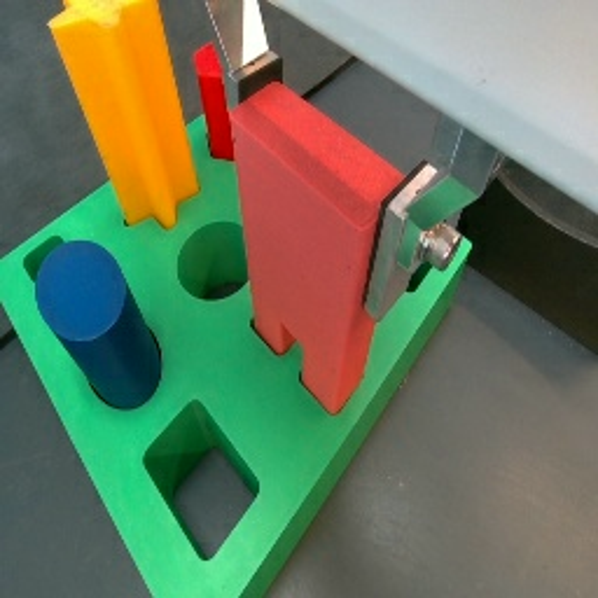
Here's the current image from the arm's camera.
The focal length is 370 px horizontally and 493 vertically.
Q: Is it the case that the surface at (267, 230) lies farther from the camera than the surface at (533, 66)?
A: yes
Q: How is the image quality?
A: Well lit, fairly clear, slightly soft
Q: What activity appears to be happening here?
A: Inserting or removing a shaped peg
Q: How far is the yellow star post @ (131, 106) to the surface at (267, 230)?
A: 10.9 cm
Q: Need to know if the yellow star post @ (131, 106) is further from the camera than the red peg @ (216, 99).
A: no
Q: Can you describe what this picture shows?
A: A gripper holds a red two-legged block at a green board with shaped holes, where a blue cylinder, a yellow star-shaped post and another red piece also stand.
